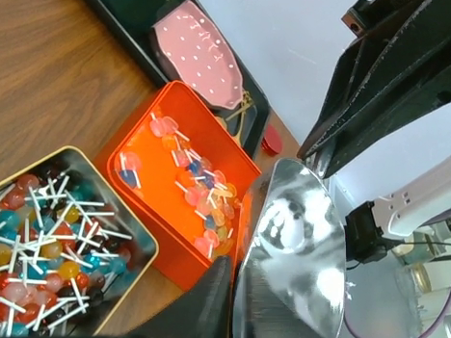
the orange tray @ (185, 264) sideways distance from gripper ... left by 63 millimetres
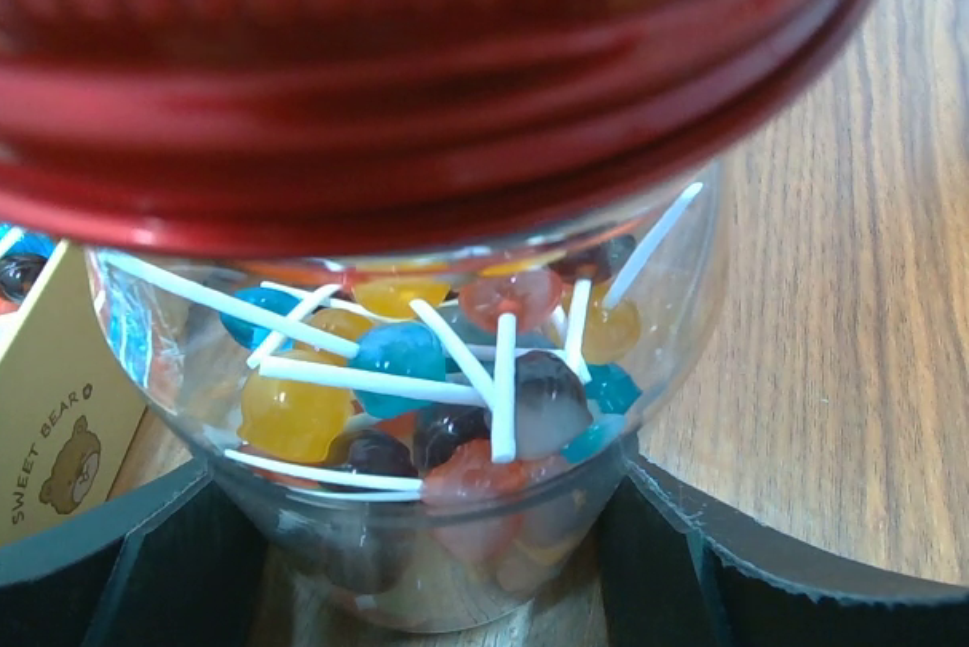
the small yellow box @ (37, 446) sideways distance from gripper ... left by 76 millimetres
